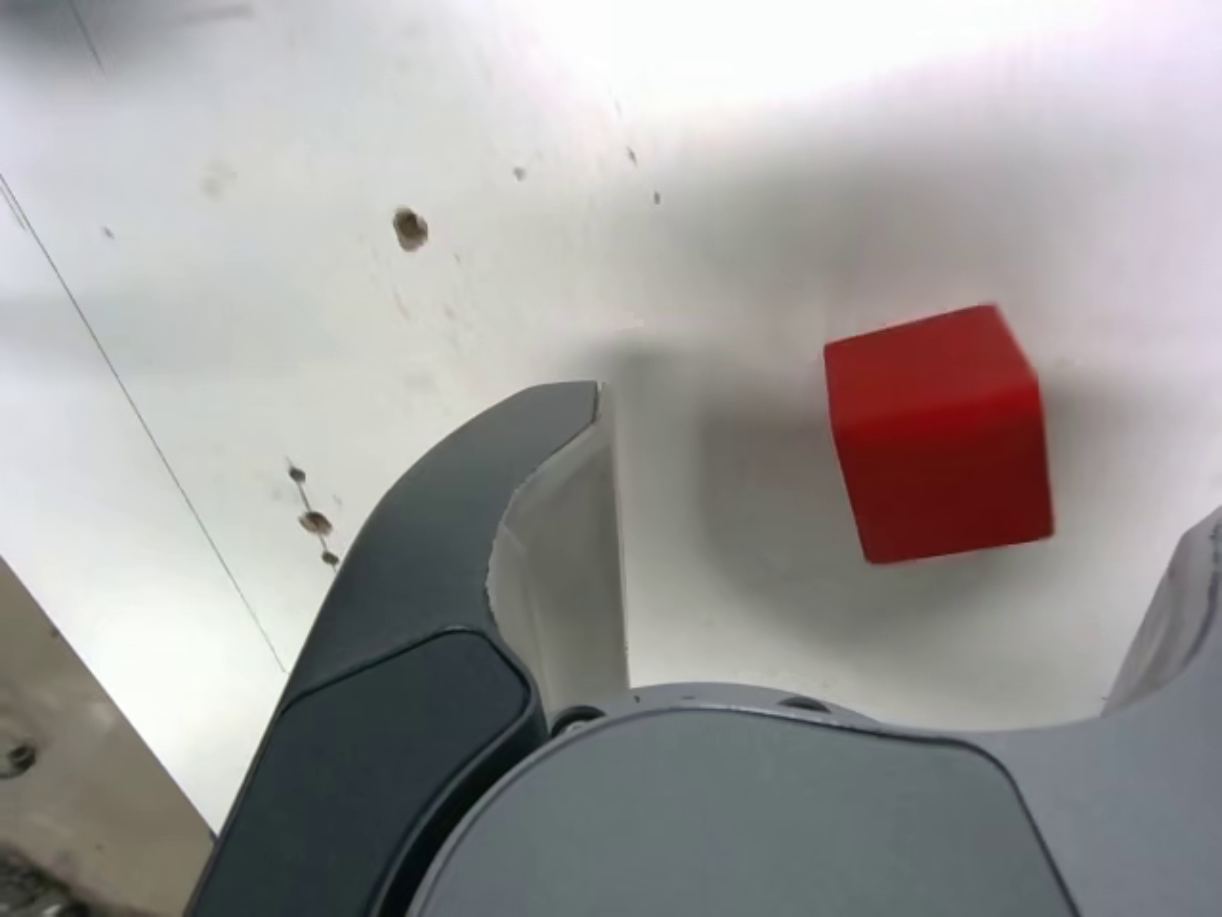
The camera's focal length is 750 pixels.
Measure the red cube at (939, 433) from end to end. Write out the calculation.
Real span ≈ 5.5 cm
Endpoints: (921, 319), (959, 553)
Apparent span = √((959 - 921)² + (553 - 319)²) = 237 px
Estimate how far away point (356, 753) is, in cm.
6.5
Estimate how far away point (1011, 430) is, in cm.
14.9
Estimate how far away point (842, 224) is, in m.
0.171
